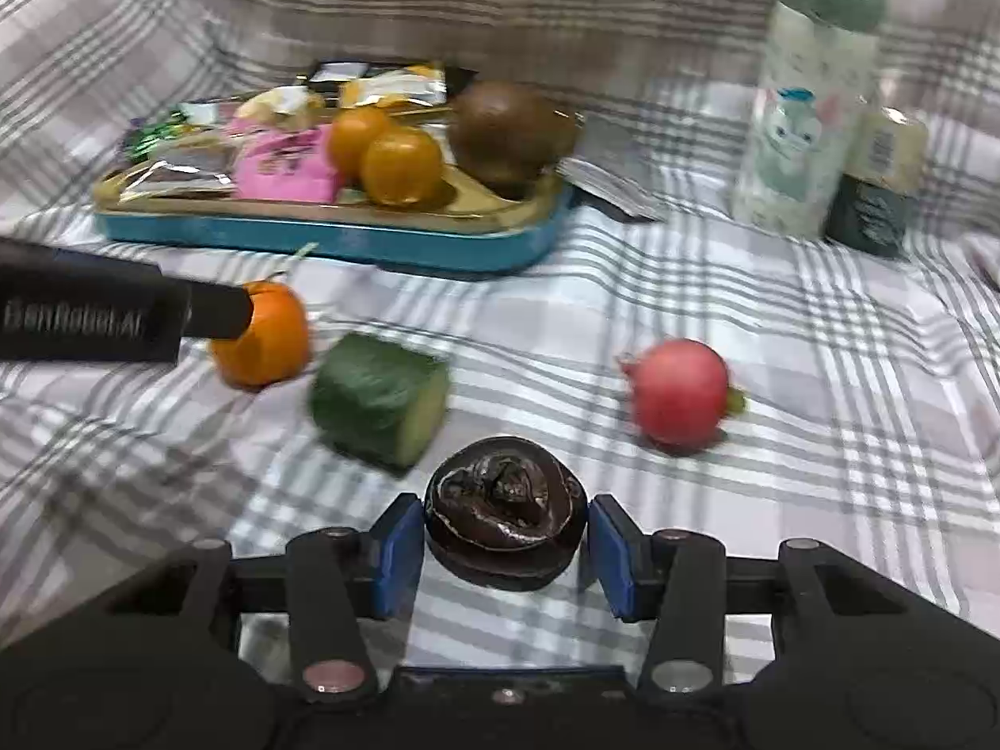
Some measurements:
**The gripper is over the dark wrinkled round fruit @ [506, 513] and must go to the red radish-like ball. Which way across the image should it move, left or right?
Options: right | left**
right

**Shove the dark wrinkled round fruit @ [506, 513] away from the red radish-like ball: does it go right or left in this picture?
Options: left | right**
left

